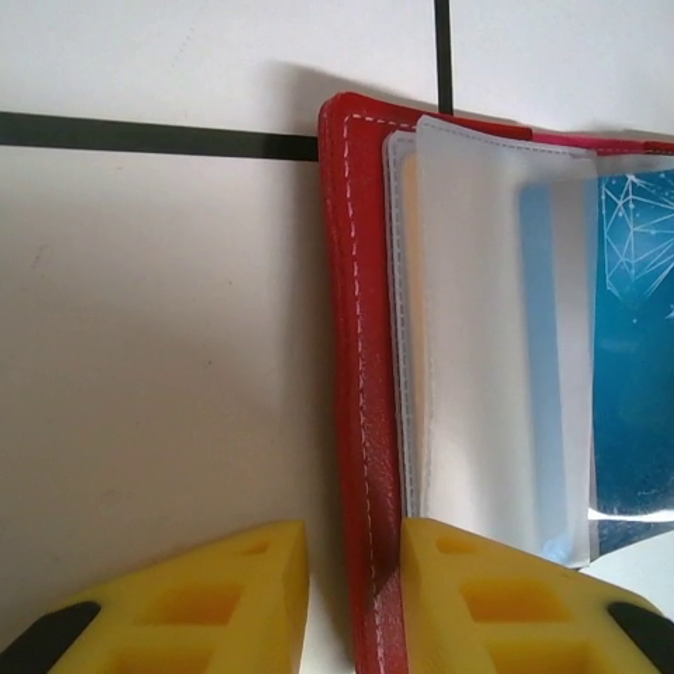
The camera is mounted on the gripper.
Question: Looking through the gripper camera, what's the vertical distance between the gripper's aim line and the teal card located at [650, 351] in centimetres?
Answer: up: 1.4 cm

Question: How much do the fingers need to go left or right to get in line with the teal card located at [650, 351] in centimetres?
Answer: right: 6.8 cm

